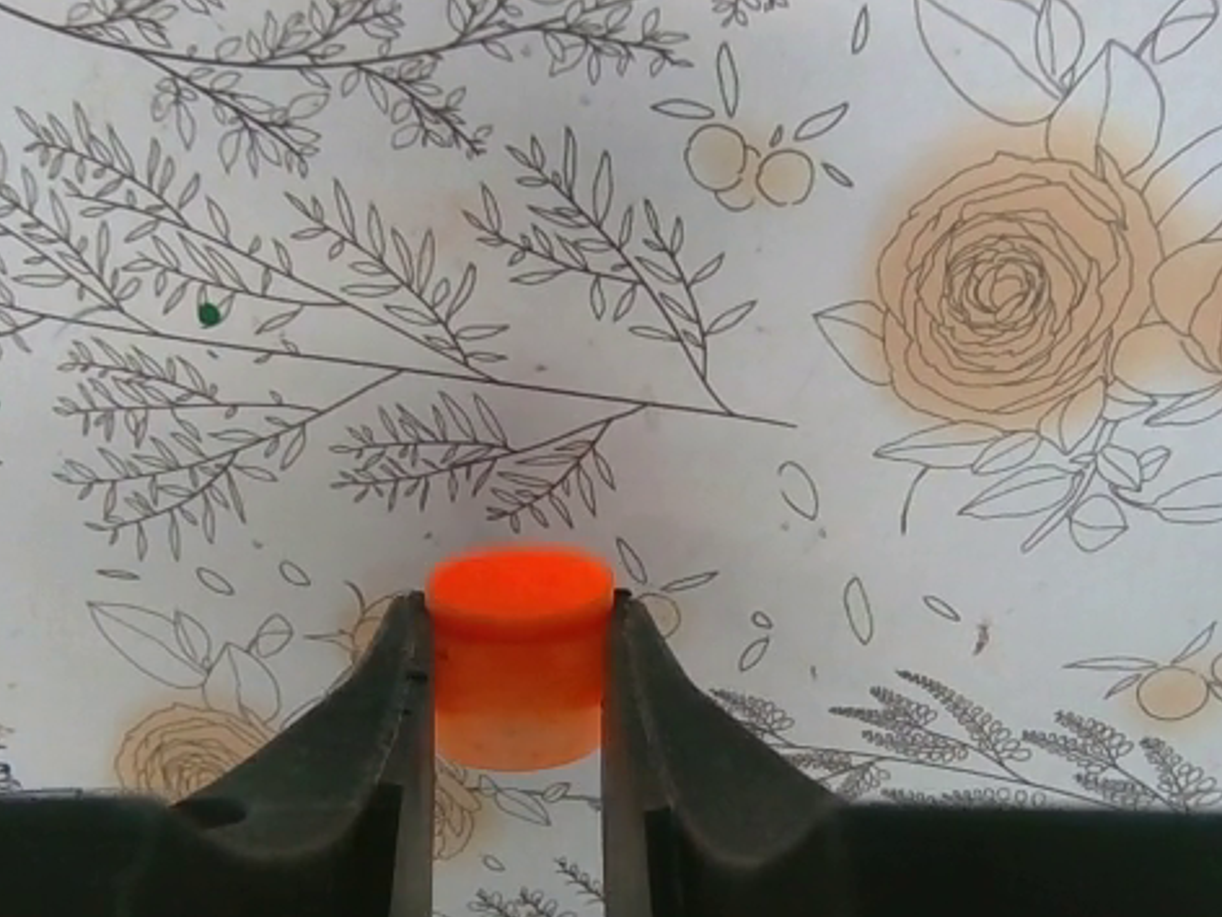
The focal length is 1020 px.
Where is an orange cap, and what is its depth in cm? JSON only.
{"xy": [519, 615], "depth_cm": 13.7}
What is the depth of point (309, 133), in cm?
15.4
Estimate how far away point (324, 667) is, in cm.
19.0
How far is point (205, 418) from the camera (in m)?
0.17
